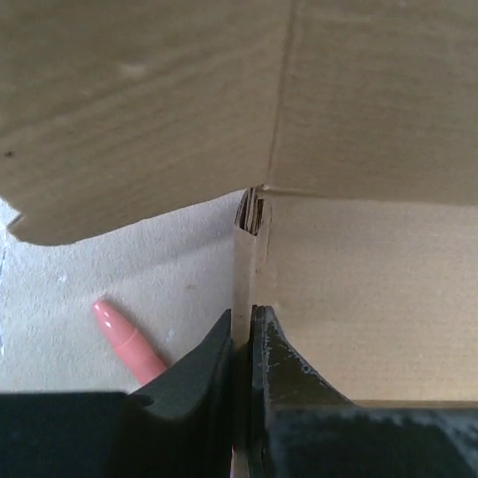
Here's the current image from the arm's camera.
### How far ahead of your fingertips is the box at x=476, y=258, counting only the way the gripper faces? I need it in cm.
About 2.8 centimetres.

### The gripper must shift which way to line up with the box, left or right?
Right.

